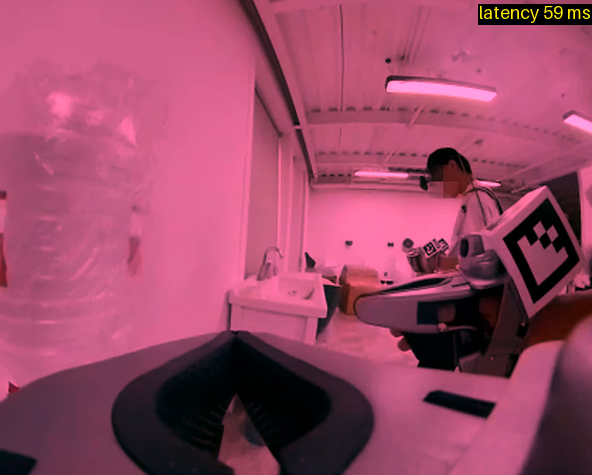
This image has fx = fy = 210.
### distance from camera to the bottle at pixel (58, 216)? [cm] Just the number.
12.4

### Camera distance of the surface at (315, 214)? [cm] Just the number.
566.3

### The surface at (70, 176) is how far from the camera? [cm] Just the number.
13.2

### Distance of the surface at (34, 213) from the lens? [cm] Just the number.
10.3

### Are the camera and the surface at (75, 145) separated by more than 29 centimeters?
No

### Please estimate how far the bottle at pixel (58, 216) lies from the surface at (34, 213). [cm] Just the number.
2.5

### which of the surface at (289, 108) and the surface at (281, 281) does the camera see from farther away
surface at (289, 108)

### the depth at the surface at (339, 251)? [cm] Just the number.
563.5

